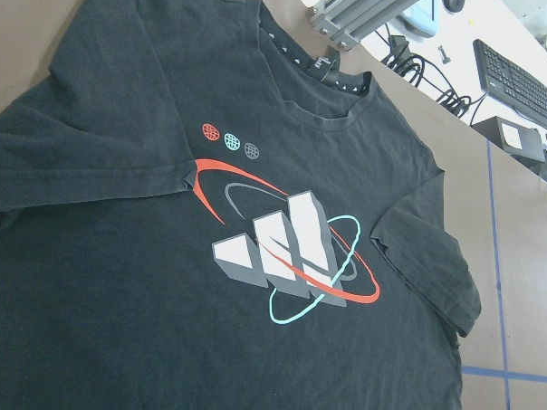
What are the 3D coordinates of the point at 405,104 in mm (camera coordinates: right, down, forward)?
(193, -147, 617)

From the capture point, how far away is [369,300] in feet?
1.55

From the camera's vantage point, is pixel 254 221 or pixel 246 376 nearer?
pixel 246 376

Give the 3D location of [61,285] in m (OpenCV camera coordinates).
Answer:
(-0.145, 0.055, 0.288)

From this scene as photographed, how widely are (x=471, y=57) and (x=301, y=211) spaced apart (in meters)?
0.86

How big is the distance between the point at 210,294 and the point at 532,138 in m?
0.98

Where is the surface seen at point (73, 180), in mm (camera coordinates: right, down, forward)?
(-140, -17, 296)

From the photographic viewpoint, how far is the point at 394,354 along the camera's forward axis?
1.558 feet

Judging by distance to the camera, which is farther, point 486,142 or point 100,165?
point 486,142

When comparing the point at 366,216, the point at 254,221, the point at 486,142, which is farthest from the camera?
the point at 486,142

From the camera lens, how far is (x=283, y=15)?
1.616 feet

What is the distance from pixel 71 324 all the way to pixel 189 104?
0.21 metres

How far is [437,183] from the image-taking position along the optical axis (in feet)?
1.97

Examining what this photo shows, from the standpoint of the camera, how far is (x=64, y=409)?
272 mm

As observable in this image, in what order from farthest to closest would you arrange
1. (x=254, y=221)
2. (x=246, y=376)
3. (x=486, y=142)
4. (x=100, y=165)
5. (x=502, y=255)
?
1. (x=486, y=142)
2. (x=502, y=255)
3. (x=254, y=221)
4. (x=246, y=376)
5. (x=100, y=165)

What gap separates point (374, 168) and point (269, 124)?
166 millimetres

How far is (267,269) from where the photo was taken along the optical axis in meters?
0.40

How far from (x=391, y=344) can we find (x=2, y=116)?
43.0 cm

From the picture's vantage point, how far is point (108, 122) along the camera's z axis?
13.12 inches

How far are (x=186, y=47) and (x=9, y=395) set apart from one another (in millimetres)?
311

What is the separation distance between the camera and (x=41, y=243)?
0.946 ft

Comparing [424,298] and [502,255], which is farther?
[502,255]

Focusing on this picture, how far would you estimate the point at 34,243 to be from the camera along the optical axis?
286 millimetres
